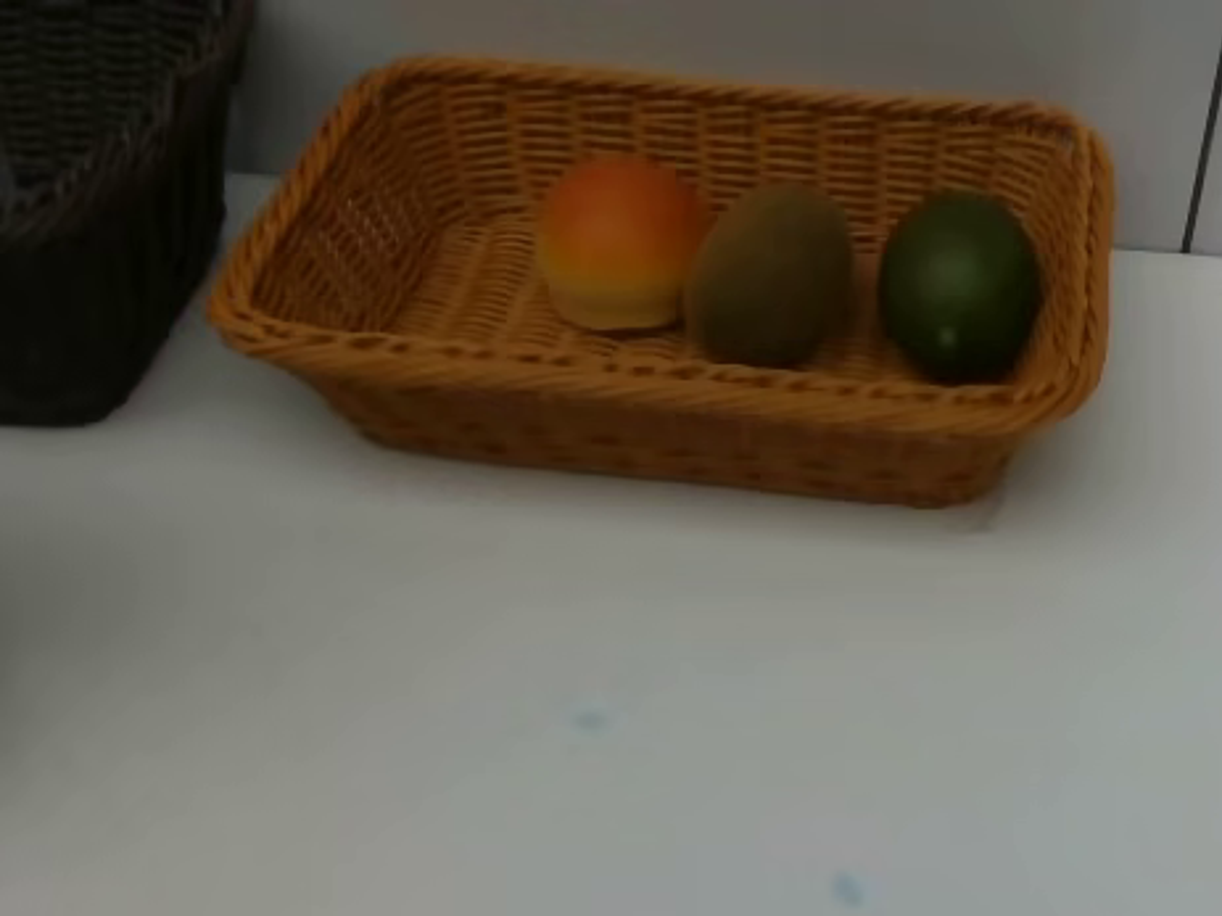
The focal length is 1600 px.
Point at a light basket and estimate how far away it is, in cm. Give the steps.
Pixel: (658, 436)
Edges: (232, 244), (1106, 316)
Size in the image = sqrt((1106 - 232)**2 + (316 - 244)**2) = 877 px
True size ~ 29.8 cm
Depth = focal length * true size / size in the image = 1600 * 29.8 / 877 = 54.4 cm
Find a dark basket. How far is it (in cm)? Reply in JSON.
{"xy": [96, 238], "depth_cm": 54.6}
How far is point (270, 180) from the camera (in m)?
0.711
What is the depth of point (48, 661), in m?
0.513
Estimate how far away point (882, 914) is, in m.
0.458
